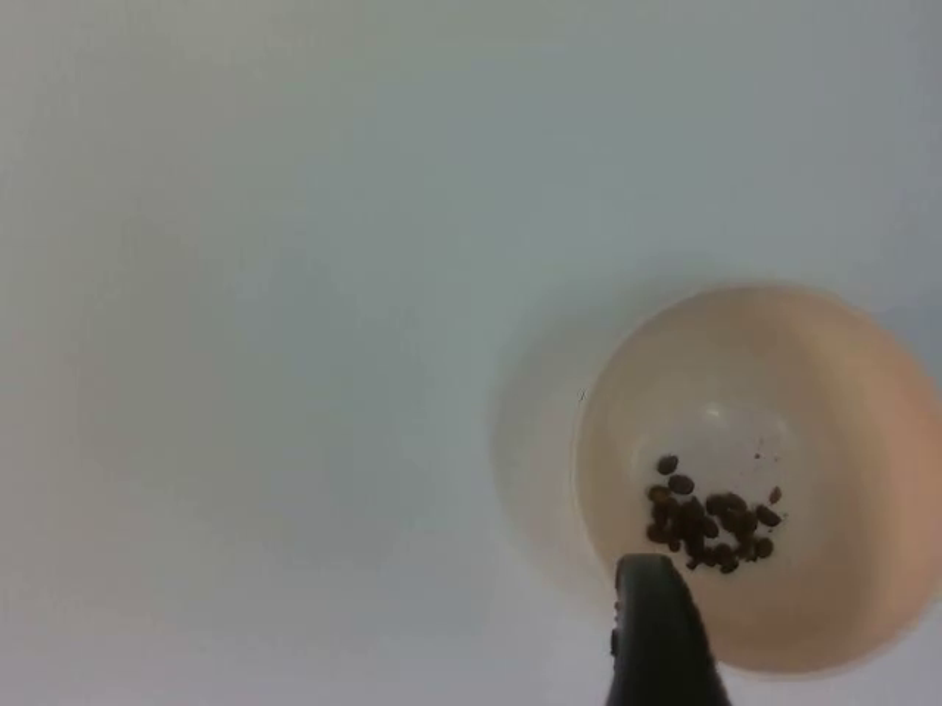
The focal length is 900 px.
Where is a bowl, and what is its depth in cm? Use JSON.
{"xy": [773, 389], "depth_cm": 40.3}
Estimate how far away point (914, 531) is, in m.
0.351
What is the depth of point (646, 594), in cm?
10.5
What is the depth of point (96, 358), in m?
0.399
